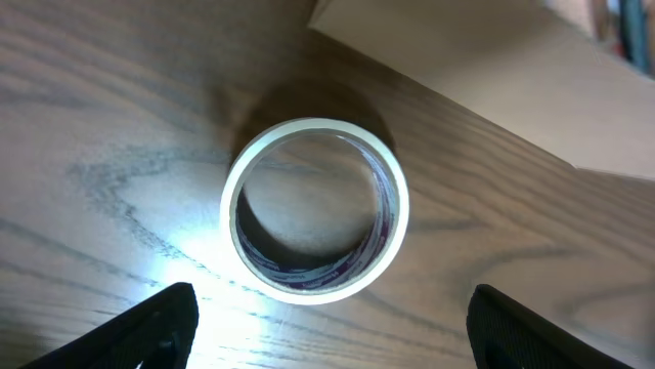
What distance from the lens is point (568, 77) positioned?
11.0 centimetres

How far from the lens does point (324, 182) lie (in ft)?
0.581

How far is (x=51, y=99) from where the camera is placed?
0.141 m

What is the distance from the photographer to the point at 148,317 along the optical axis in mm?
74

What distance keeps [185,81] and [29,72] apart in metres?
0.061

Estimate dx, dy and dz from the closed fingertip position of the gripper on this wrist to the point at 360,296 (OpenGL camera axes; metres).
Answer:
(0.019, -0.033, -0.103)

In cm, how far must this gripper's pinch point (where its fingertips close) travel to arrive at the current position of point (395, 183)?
8.1

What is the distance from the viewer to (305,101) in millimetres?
166

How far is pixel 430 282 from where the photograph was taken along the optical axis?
0.207 meters

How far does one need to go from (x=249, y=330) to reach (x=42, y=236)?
0.362ft

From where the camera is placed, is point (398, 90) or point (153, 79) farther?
point (398, 90)

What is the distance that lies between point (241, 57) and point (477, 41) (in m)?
0.101

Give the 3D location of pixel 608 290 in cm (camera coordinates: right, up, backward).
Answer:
(20.9, -7.9, -24.7)

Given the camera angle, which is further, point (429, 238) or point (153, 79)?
point (429, 238)

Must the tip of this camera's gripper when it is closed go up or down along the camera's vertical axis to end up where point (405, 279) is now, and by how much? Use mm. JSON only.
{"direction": "down", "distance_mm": 24}

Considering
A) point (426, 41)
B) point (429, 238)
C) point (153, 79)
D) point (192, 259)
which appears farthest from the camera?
point (429, 238)

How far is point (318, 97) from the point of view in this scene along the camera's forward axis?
167 millimetres

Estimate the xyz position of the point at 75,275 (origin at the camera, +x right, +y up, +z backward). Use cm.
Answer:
(-12.3, -4.4, -15.9)

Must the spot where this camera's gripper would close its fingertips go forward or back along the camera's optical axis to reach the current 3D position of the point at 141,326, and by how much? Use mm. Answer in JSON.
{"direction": "back", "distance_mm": 25}

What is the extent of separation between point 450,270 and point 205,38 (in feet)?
0.617

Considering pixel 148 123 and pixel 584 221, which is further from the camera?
pixel 584 221

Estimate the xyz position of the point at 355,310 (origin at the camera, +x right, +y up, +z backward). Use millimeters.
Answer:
(15, -75, -199)

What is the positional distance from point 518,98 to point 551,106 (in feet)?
0.043

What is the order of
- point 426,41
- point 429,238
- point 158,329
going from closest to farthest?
1. point 158,329
2. point 426,41
3. point 429,238

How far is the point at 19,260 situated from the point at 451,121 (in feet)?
0.740

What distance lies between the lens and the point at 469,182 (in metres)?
0.198

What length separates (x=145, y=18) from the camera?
142mm
